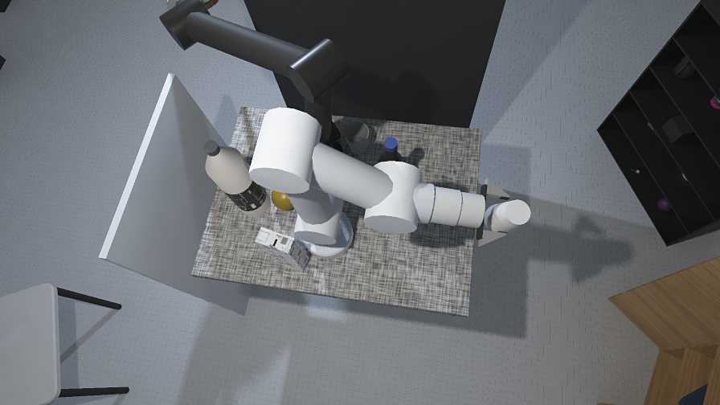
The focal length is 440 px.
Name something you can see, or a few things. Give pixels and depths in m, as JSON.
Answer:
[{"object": "cup", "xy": [506, 216], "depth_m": 0.800}, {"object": "bottle", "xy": [235, 178], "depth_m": 0.997}, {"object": "box", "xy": [282, 248], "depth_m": 0.976}]

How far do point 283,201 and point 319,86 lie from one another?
450mm

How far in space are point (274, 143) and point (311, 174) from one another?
3.06 inches

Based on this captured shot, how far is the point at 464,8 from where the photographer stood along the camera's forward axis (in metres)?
1.194

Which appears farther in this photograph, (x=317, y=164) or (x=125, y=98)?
(x=125, y=98)

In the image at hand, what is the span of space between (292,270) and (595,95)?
1980mm

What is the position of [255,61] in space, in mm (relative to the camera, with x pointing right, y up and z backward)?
(-198, 267, -833)

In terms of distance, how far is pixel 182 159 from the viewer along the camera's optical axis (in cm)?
134.1

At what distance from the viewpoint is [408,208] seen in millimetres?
792

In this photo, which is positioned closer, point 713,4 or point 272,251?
point 272,251

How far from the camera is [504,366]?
1.865m

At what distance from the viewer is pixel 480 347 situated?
1.899 m

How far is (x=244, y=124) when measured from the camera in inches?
51.71

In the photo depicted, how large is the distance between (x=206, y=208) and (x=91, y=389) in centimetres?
88.5

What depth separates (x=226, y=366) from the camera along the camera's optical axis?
1951 mm

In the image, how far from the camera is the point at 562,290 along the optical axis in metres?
1.960

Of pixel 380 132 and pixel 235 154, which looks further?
pixel 380 132

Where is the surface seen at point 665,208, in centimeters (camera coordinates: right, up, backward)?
(139.1, -2.7, -200.4)
